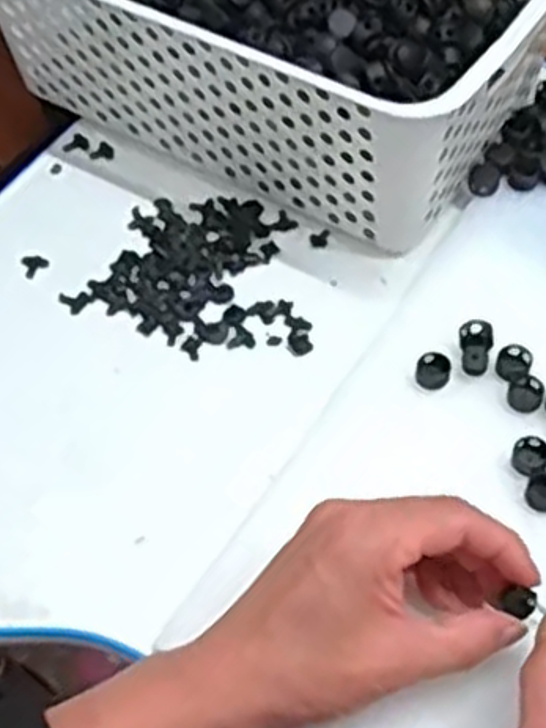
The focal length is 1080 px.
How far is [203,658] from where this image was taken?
408 millimetres

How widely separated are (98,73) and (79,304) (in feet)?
0.446

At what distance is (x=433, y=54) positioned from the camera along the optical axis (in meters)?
0.610

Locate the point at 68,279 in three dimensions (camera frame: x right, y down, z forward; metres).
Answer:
(-0.110, -0.045, 0.590)

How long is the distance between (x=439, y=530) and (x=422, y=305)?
0.586 feet

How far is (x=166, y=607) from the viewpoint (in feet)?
1.561

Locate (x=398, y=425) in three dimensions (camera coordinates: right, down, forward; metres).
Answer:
(0.061, 0.030, 0.519)

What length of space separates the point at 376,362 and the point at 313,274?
72mm

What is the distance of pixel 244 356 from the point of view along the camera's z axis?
0.557 meters

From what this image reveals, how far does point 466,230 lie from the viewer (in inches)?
23.03

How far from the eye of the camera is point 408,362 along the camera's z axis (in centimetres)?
53.8

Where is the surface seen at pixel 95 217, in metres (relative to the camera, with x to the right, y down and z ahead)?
(-0.099, -0.081, 0.616)

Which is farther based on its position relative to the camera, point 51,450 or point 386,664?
point 51,450

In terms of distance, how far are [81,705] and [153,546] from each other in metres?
0.109

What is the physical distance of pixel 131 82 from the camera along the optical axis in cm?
60.7

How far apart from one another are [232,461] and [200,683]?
0.452 feet

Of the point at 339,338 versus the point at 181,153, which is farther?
the point at 181,153

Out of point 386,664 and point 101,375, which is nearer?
point 386,664

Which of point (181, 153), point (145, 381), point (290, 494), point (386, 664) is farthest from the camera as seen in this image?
point (181, 153)

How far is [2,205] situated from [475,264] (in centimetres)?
26.9

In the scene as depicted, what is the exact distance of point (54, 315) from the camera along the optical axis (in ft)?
1.898

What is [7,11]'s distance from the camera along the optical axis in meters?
0.618

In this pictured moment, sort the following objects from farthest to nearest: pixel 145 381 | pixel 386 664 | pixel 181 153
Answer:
pixel 181 153
pixel 145 381
pixel 386 664
